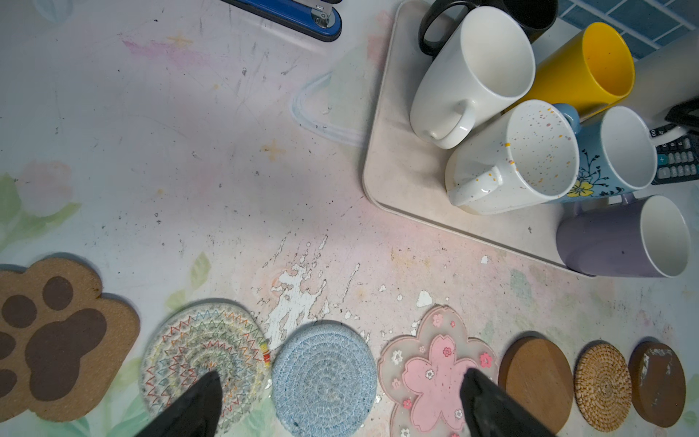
**How far ahead, along the approach direction, is the pink flower coaster @ (423,365) from the gripper fingers?**
12.6 cm

**Report fingertip-to-blue-grey coaster @ (324,370) range.**
17.1 cm

**The pink flower coaster @ (423,365), left or right of the fingertips, and how much?**
right by 9.6 cm

